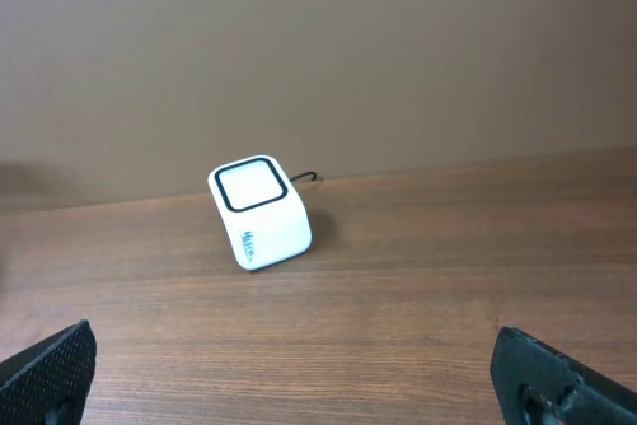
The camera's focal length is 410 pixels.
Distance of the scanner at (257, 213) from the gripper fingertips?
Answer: About 35.4 centimetres
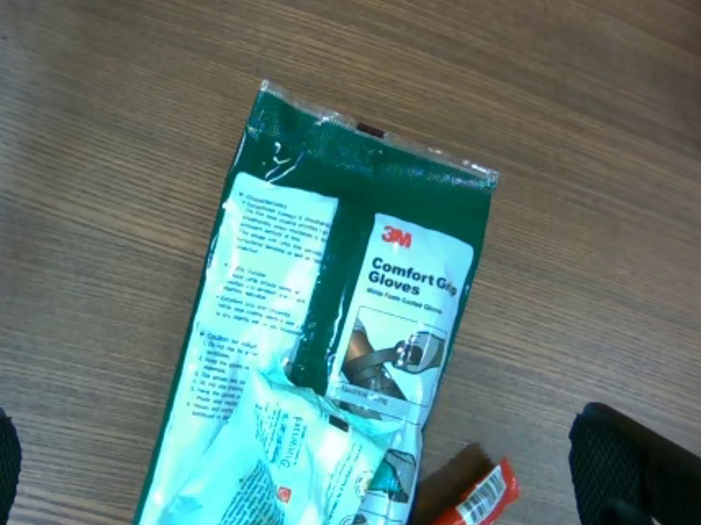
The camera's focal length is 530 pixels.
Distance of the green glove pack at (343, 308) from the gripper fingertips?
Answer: About 16.1 centimetres
